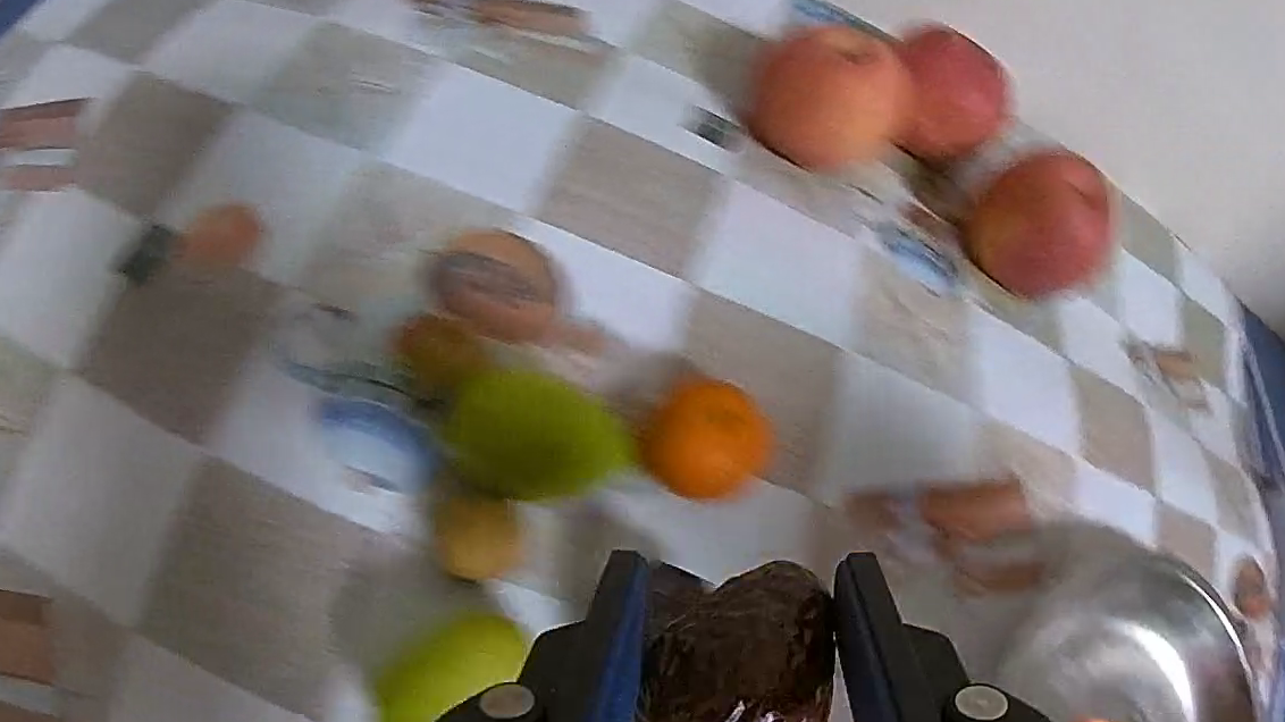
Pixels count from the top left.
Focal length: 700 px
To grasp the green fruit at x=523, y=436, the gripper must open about 36 mm.
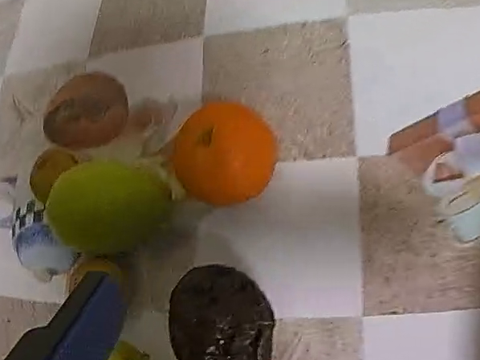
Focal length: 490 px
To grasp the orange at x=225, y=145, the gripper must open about 37 mm.
